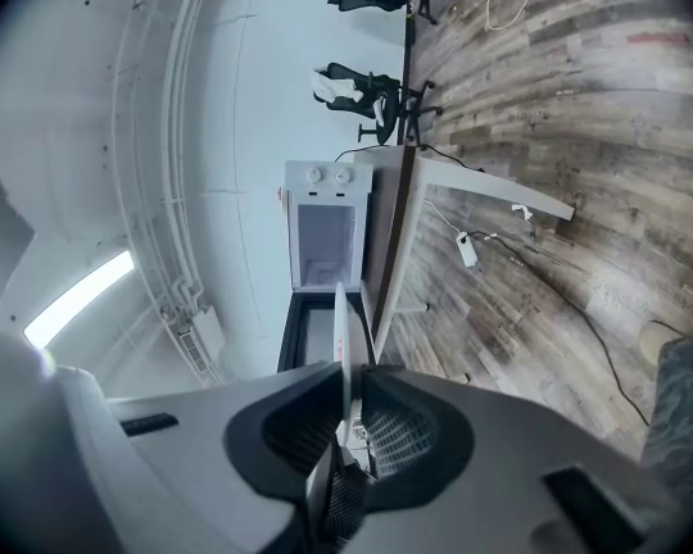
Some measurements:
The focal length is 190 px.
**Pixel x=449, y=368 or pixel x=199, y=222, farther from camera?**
pixel x=199, y=222

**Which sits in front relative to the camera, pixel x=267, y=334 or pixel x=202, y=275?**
pixel x=202, y=275

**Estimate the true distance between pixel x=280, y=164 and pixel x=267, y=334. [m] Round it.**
about 2.9 meters

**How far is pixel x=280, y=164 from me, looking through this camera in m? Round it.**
about 2.1 meters

